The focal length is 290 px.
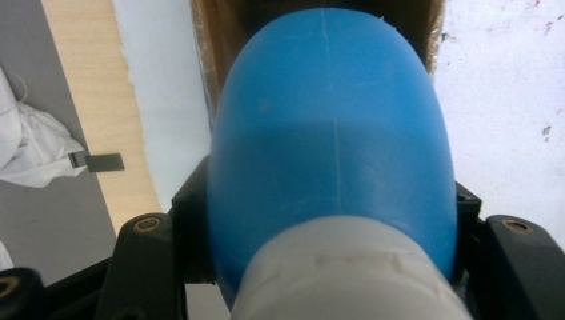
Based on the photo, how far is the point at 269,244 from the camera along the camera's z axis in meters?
0.061

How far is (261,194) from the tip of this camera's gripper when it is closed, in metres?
0.050

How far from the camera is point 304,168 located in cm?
6.4

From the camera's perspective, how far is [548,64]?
0.869ft

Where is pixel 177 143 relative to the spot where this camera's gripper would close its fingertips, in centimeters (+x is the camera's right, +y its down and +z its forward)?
(-12.5, -2.6, 20.5)

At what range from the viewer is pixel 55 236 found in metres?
1.145

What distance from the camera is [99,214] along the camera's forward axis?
110.0 cm

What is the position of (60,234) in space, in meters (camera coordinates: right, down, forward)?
(-0.884, 0.293, 1.141)

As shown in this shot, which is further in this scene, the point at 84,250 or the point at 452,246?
the point at 84,250

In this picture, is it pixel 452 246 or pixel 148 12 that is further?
pixel 148 12

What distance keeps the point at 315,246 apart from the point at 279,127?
0.089ft

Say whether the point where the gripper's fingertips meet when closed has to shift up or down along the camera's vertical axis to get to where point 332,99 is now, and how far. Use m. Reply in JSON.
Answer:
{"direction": "up", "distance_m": 0.021}

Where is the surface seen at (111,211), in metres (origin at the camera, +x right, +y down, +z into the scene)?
(-0.220, 0.066, 0.369)

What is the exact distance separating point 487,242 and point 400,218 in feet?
0.082

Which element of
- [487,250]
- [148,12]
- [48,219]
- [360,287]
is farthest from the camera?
[48,219]

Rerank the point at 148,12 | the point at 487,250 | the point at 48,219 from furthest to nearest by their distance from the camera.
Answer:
the point at 48,219, the point at 148,12, the point at 487,250

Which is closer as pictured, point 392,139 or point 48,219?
point 392,139

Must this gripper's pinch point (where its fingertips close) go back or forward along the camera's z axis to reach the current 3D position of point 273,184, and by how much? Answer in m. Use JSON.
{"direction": "back", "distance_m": 0.048}

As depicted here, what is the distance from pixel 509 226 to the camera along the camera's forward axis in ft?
0.231

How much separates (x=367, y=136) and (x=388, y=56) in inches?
0.89

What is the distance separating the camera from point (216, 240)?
73mm

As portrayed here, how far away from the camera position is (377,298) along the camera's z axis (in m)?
0.045

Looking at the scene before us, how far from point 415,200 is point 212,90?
0.294ft

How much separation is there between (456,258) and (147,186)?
0.346 m

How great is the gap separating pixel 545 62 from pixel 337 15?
300 millimetres

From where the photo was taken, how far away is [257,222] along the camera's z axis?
0.215 ft

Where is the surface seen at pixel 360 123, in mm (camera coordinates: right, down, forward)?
(17, -8, 65)
